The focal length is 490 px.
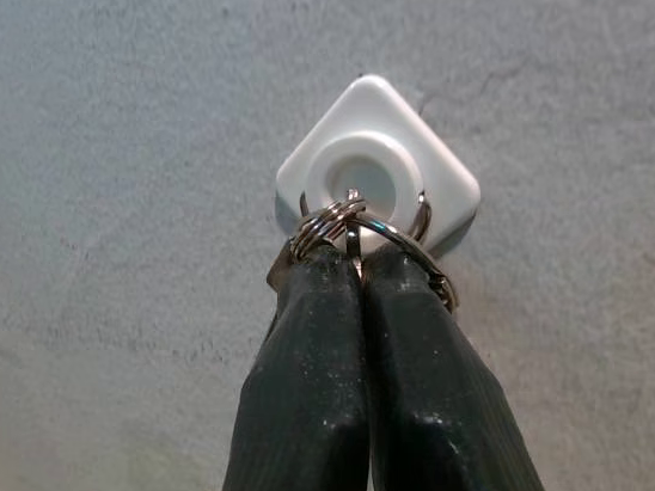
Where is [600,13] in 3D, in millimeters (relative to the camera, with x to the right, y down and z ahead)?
(48, -41, 84)

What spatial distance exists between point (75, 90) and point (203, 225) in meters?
0.06

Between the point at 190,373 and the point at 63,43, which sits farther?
the point at 190,373

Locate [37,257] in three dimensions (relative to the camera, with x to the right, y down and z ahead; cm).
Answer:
(-12.2, 0.5, 20.2)

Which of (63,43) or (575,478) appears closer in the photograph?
(575,478)

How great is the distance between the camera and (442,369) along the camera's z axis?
0.06 m

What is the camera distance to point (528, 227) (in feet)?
0.34

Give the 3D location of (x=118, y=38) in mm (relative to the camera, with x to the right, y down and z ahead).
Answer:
(-62, -61, 143)

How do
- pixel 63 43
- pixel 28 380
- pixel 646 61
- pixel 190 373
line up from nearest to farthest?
pixel 646 61 < pixel 63 43 < pixel 190 373 < pixel 28 380

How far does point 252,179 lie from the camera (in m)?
0.13

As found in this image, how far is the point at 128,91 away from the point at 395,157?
0.298ft

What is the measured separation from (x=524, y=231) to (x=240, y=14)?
85mm

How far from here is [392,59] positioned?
105 mm

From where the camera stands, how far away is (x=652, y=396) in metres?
0.10

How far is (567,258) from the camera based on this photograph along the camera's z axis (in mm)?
101

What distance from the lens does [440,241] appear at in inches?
4.48

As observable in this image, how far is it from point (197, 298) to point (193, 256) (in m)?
0.01

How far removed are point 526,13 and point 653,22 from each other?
2.1 cm

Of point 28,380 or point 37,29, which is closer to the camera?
point 37,29

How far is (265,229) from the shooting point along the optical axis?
137mm

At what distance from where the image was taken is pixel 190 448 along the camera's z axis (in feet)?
0.62

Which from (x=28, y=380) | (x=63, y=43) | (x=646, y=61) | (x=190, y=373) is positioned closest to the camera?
(x=646, y=61)

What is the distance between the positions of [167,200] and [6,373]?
0.17 m
